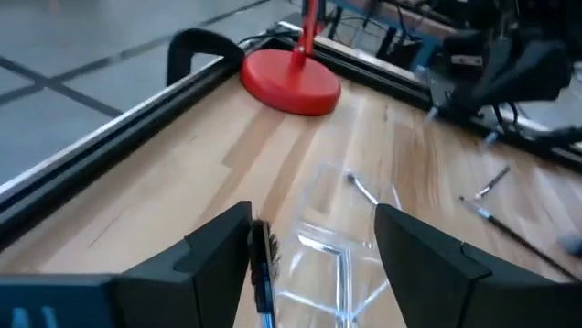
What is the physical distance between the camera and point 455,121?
511 mm

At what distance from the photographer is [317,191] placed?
29.2 centimetres

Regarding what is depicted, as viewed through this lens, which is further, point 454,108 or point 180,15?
point 180,15

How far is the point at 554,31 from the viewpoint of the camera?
0.282 meters

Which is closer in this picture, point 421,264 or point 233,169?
point 421,264

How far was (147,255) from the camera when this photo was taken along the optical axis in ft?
0.653

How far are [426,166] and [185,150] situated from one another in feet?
0.974

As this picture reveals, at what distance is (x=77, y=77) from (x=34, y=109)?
355mm

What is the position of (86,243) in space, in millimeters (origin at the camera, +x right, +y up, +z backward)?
(-135, -52, -194)

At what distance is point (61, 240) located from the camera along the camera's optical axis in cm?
19.0

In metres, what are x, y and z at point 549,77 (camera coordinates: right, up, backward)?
(0.246, 0.082, -0.278)

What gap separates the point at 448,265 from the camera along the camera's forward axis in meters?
0.066

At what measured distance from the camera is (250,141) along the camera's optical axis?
322mm

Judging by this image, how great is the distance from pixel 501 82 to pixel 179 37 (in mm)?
373

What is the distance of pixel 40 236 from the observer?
189 millimetres

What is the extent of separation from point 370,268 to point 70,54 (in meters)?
2.284

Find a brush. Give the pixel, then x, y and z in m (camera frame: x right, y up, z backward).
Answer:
(264, 265), at (-0.008, -0.032, -0.093)
